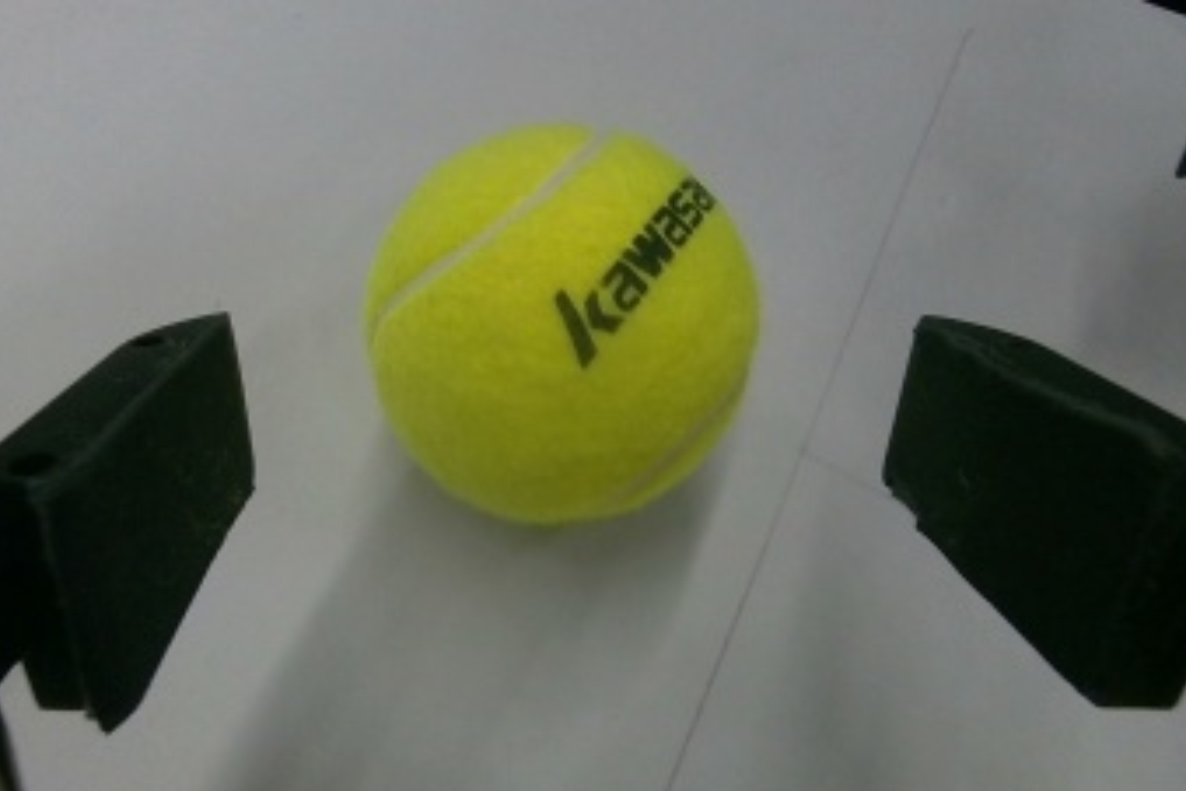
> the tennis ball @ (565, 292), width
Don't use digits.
Six centimetres.
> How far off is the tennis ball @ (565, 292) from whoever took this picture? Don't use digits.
Ten centimetres.
